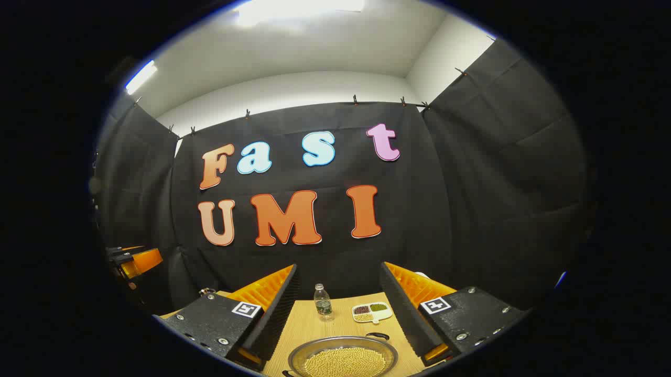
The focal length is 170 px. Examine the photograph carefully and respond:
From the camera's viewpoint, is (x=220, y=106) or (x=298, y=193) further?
(x=220, y=106)

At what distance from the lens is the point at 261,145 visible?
87.2 centimetres

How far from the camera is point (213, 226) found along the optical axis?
2.339 ft

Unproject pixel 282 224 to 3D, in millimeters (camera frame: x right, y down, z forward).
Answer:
(-265, 180, 781)

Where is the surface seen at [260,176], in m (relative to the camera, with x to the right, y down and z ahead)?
(-0.409, -0.095, 0.830)

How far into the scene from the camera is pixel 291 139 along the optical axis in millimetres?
921

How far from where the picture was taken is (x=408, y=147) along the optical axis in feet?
3.242

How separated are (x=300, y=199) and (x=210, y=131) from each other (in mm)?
877

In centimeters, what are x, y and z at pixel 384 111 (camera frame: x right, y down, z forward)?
(35.5, -68.3, 108.7)

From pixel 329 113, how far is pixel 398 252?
1.056m

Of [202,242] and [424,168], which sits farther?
[424,168]

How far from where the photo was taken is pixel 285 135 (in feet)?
3.031

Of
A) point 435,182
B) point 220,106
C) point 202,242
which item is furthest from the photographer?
point 220,106

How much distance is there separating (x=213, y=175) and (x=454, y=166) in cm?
146.7

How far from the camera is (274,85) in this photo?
1.507 meters

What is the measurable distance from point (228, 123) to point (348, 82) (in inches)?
62.21

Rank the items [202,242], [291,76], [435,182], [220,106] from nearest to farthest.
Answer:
[202,242] < [435,182] < [220,106] < [291,76]

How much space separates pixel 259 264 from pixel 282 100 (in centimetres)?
174.5

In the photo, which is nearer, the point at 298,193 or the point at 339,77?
the point at 298,193

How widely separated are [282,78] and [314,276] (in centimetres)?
232.5

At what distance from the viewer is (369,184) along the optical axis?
87.9 centimetres

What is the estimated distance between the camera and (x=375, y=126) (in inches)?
39.81

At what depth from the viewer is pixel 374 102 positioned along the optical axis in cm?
111.4
